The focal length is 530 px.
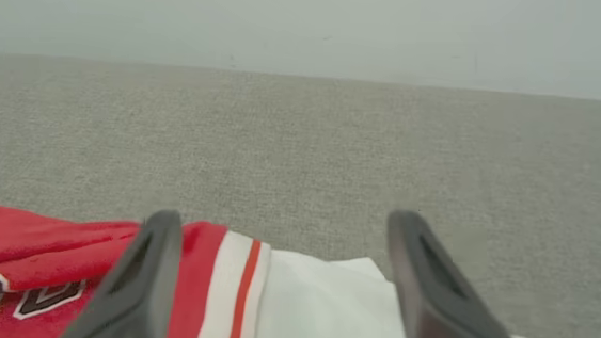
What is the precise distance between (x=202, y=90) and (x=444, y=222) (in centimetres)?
21.6

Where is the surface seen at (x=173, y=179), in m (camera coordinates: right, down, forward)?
(-0.070, 0.006, 0.285)

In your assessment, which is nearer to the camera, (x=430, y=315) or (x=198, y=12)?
(x=430, y=315)

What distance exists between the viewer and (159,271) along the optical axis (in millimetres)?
91

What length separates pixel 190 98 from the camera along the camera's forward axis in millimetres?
381

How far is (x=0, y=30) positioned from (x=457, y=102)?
1.767 feet

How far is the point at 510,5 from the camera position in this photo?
21.89 inches

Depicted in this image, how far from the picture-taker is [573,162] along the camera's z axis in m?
0.33

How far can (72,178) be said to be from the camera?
0.28m

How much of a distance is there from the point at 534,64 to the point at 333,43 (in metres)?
0.22

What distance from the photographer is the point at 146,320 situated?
8.2 cm

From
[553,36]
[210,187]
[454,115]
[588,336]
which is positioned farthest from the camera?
[553,36]

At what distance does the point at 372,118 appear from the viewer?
369 millimetres

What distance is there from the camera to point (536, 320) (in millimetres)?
222

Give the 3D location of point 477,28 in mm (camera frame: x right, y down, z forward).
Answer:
(188, -150, 570)

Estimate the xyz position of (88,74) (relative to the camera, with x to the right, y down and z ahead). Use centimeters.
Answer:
(-17.1, -7.7, 41.7)

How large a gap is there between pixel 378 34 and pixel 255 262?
44.7 cm

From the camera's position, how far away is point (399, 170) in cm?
30.9

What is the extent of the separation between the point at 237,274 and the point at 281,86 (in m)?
0.25

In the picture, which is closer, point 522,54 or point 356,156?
point 356,156

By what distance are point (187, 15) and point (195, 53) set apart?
4.4 centimetres

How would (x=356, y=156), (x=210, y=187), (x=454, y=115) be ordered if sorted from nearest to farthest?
(x=210, y=187)
(x=356, y=156)
(x=454, y=115)

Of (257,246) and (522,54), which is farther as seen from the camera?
(522,54)
